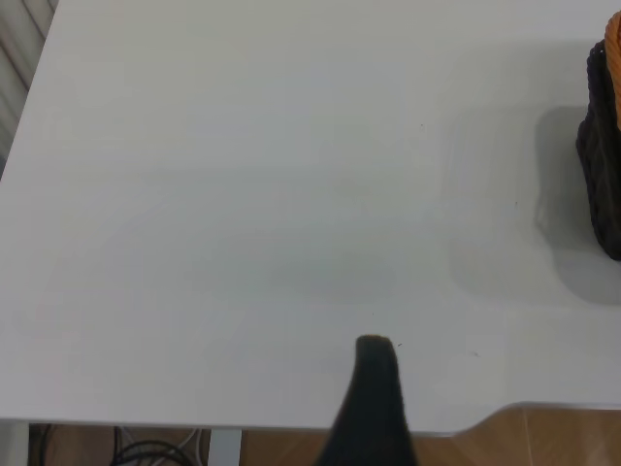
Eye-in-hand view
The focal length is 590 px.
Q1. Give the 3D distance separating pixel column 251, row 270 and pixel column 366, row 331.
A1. 11.1 centimetres

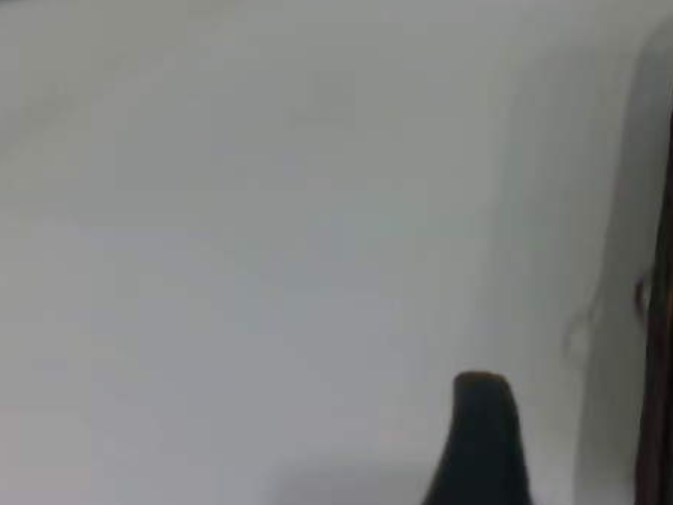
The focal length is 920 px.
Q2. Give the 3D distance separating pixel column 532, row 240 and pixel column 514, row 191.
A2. 3.0 centimetres

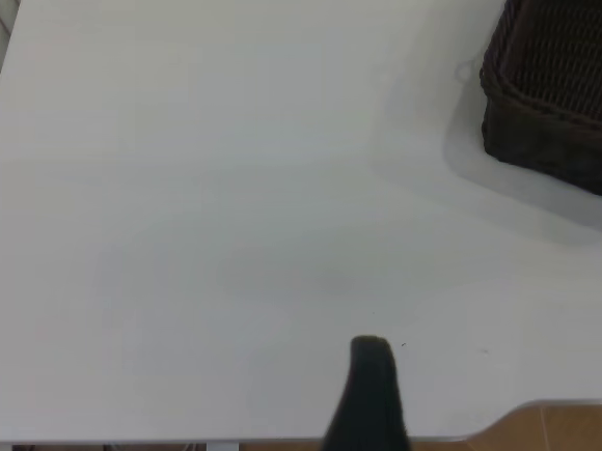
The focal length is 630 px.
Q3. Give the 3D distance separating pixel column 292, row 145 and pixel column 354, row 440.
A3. 48.7 centimetres

